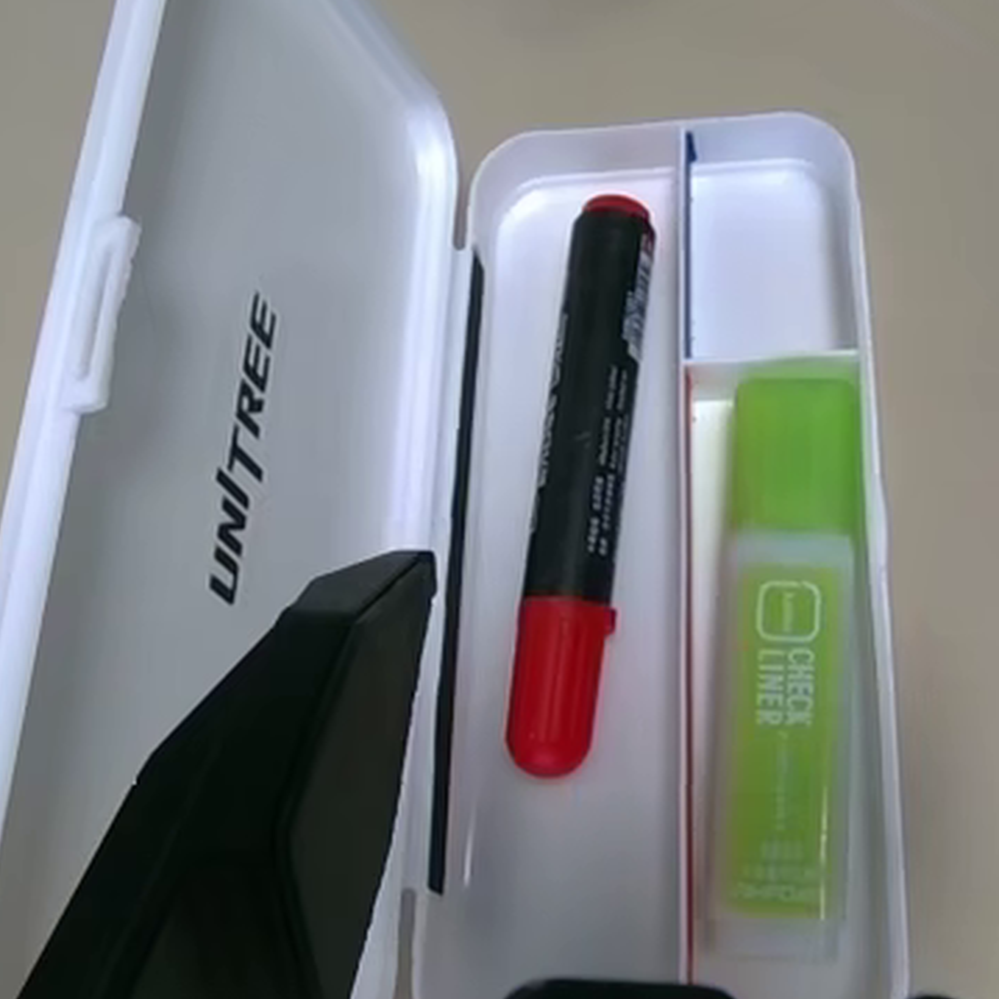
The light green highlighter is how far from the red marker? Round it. Roughly 0.05 metres.
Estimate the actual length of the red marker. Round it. My estimate is 0.12 metres.
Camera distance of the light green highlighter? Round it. It's roughly 0.20 metres from the lens.
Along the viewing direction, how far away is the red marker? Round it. 0.22 metres or so.
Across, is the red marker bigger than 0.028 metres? No.
